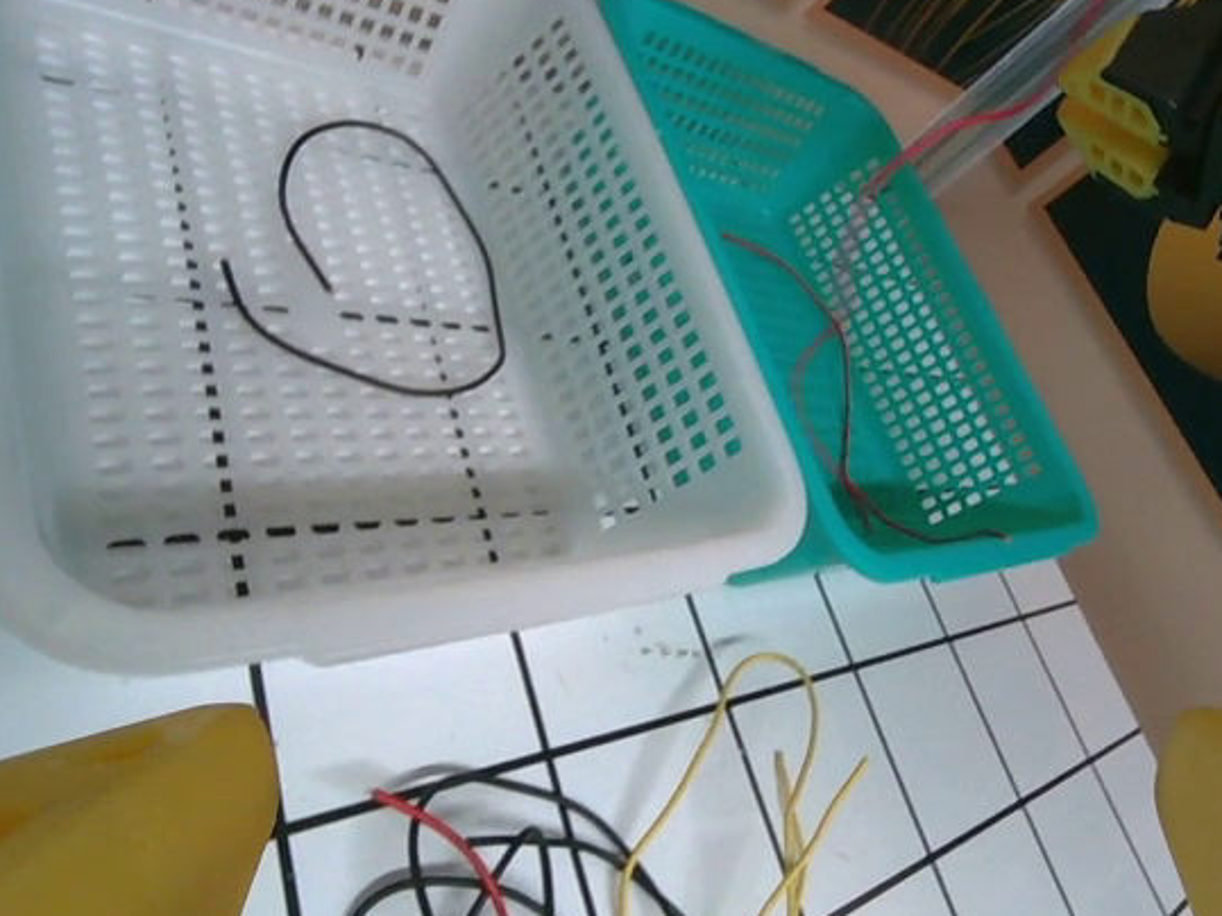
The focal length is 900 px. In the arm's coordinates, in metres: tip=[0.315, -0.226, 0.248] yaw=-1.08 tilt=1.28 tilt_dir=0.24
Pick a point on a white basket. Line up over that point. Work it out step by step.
White basket: pixel (209, 499)
Spot straight below the gripper: below the image
Error right in the image ~ -0.036 m
Error up in the image ~ 0.147 m
Image right, in the arm's axes = (cos(yaw), sin(yaw)) = (cos(-1.08), sin(-1.08)) = (0.471, -0.882)
Image up, in the arm's axes = (-sin(yaw), cos(yaw)) = (0.882, 0.471)
Move = error right * image right + error up * image up = -0.036 * (0.471, -0.882) + 0.147 * (0.882, 0.471) = (0.113, 0.101) m
Goal = tip + move = (0.315, -0.226) + (0.113, 0.101) = (0.428, -0.125) m
Distance to move = sqrt(0.113**2 + 0.101**2) = 0.152 m
Lined up before the move (within 0.02 m)? 0.152 >= 0.02, so no
